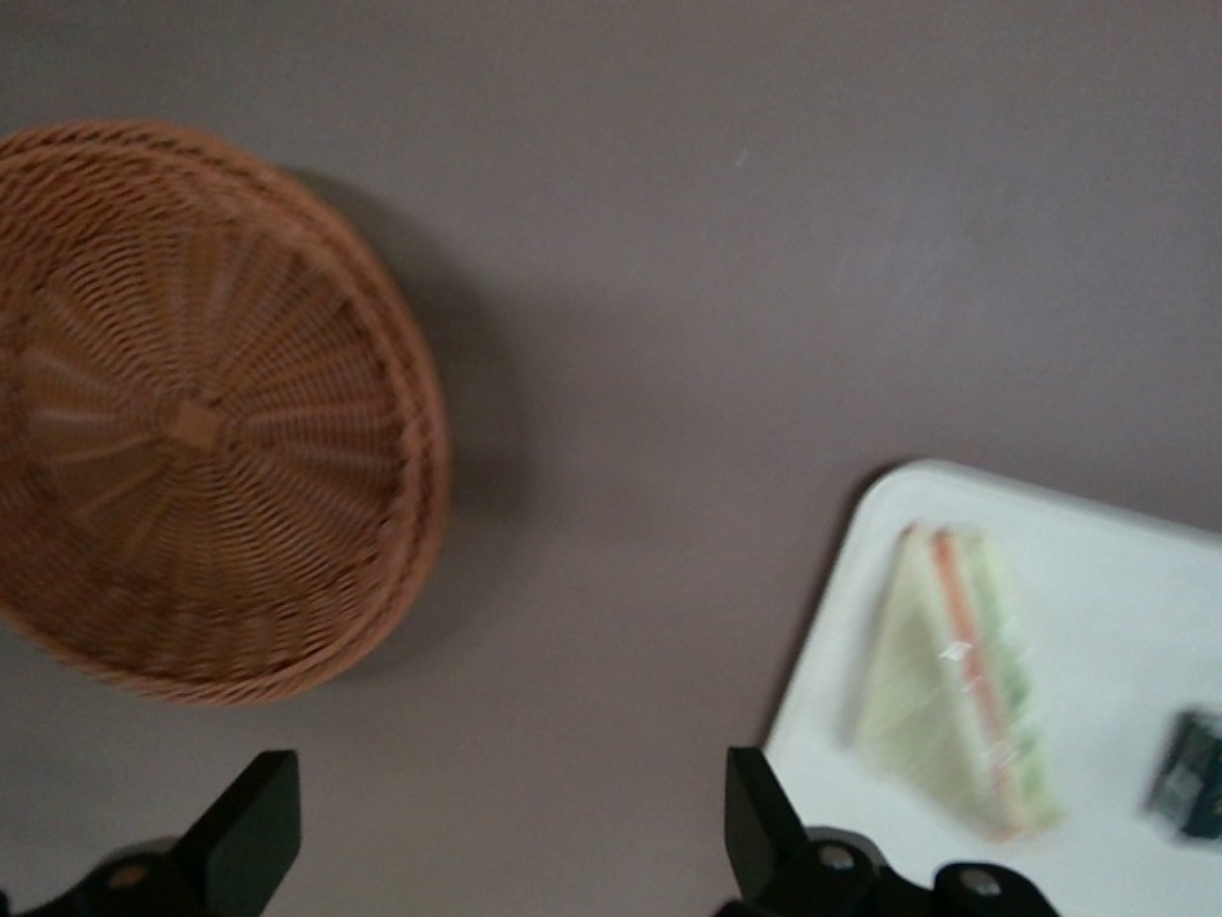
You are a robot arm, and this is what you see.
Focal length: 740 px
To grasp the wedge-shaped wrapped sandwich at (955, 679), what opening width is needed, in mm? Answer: About 96 millimetres, judging by the image.
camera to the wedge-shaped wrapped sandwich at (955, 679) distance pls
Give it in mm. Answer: 426 millimetres, roughly.
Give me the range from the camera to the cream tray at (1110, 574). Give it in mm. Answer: That's 408 millimetres.
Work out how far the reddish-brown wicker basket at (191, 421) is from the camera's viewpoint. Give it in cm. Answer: The reddish-brown wicker basket at (191, 421) sits about 40.9 centimetres away.
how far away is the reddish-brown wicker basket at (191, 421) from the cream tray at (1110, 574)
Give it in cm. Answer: Roughly 51.7 centimetres in a straight line.
